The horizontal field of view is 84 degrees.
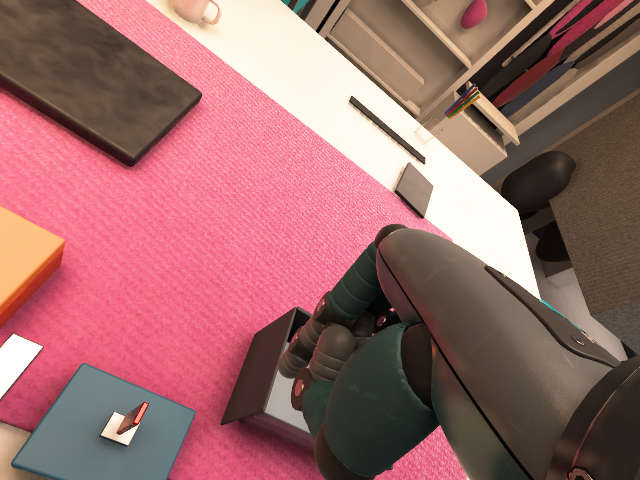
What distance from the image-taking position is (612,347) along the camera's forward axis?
12.075 ft

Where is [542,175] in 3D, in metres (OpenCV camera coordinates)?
(1.682, -0.488, 2.680)

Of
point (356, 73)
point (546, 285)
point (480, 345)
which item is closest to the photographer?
point (480, 345)

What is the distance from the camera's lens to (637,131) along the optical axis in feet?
7.985

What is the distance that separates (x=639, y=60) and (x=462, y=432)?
148.49 inches

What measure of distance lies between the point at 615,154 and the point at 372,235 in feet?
8.478

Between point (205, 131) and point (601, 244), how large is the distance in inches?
98.07

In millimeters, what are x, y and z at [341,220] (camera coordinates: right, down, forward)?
(50, -45, 827)

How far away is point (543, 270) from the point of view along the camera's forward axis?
11.788ft

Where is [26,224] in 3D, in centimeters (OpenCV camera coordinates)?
(-32.4, -1.7, 39.1)

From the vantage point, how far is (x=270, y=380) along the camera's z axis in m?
0.411

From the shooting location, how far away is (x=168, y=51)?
763 mm

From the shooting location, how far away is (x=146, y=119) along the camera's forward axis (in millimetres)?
601

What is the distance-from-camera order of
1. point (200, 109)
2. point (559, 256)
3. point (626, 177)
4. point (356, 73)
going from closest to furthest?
point (200, 109) → point (356, 73) → point (626, 177) → point (559, 256)

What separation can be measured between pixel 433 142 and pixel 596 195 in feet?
5.697

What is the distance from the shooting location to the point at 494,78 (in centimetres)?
270.7

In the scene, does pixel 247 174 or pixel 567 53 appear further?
pixel 567 53

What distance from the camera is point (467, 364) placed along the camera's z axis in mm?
78

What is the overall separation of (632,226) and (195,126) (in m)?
2.535

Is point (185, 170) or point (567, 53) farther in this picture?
point (567, 53)

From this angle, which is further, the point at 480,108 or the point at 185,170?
the point at 480,108

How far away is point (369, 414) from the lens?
9.6 cm

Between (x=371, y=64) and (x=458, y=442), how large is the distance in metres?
3.165
